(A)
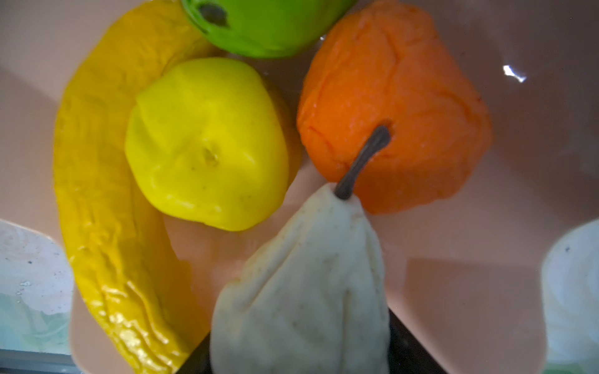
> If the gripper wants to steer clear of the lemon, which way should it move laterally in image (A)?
Right.
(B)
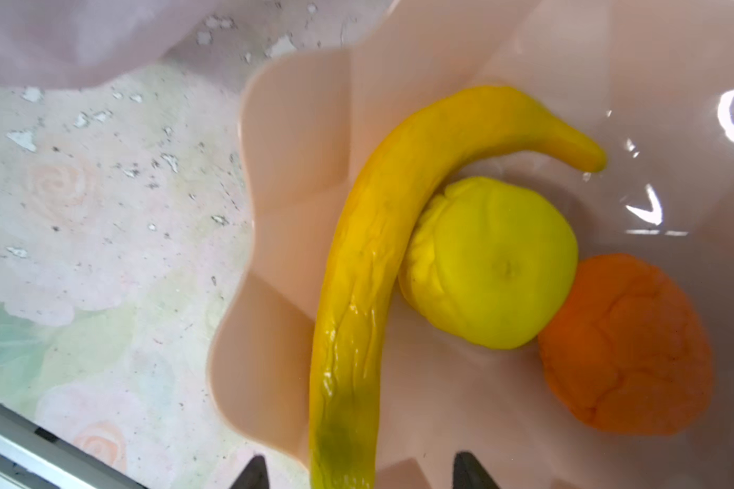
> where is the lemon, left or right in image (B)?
Right.
